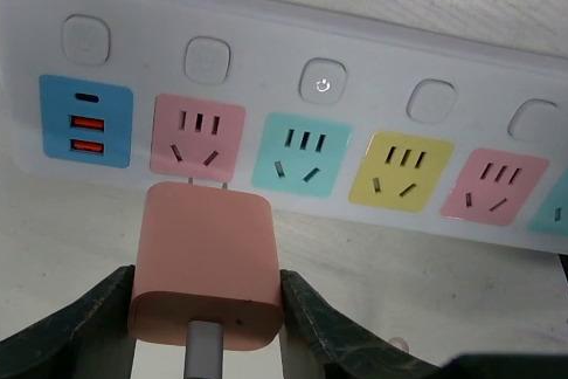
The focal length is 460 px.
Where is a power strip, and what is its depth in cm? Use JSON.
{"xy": [143, 81], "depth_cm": 16.4}
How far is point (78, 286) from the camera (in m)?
0.268
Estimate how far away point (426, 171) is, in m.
0.186
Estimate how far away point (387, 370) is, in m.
0.070
